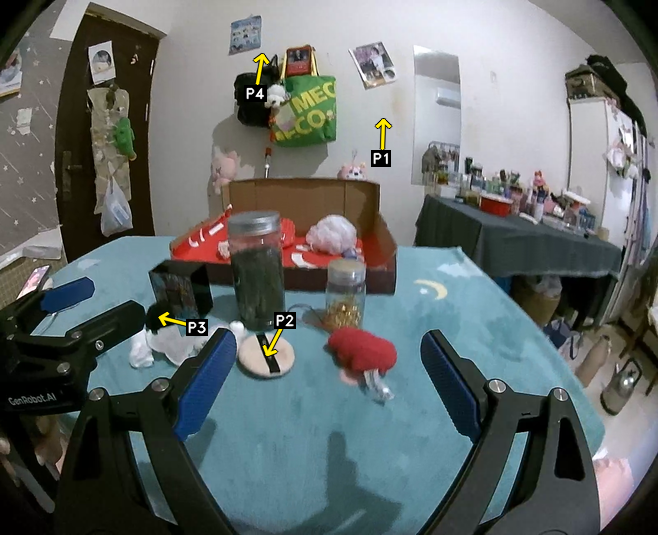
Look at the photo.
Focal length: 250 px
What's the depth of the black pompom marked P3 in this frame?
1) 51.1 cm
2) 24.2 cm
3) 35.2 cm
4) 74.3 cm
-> 2
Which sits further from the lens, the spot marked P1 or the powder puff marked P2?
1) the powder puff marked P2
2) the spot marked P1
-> 2
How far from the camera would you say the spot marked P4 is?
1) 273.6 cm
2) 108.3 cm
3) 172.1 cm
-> 2
